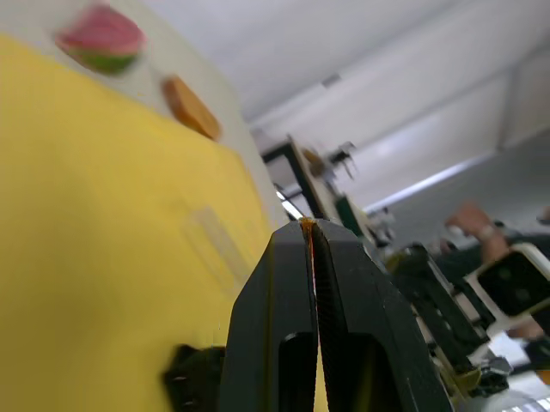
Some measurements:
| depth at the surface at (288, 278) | 6.8 centimeters |
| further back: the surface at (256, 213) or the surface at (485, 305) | the surface at (256, 213) |
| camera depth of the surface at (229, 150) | 58.3 centimeters |
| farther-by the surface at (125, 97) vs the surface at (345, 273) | 27.8 centimeters |
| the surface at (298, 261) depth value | 7.3 centimeters |
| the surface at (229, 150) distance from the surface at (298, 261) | 52.7 centimeters |
